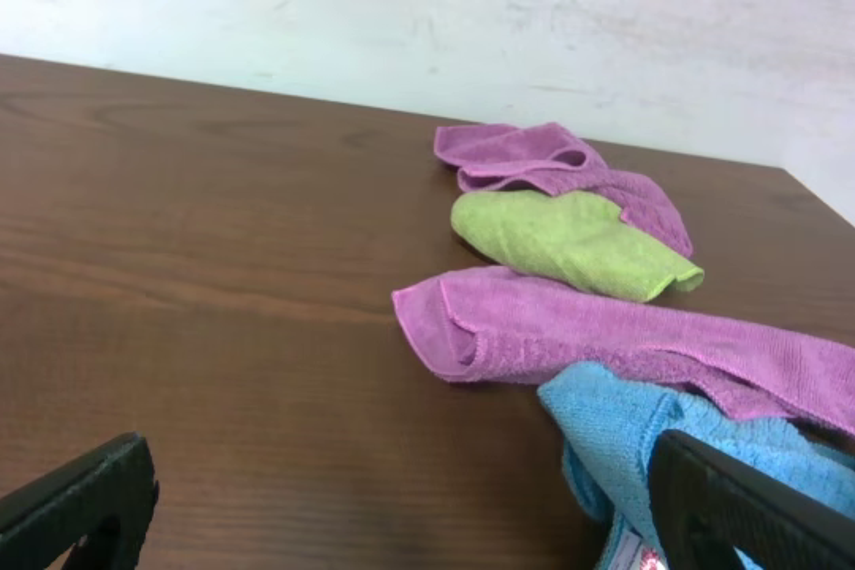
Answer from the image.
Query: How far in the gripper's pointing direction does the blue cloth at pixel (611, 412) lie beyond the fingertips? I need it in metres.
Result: 0.105 metres
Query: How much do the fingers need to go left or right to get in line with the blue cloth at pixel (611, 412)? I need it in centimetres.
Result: 9.2 centimetres right
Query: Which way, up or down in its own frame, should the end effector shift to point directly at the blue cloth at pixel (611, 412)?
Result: down
